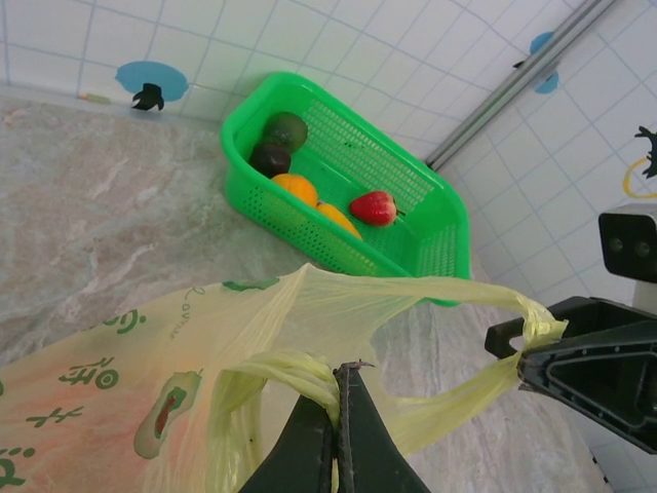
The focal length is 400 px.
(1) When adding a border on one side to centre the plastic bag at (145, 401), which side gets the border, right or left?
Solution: Left
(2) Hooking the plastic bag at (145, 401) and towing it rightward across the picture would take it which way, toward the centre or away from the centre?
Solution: Toward the centre
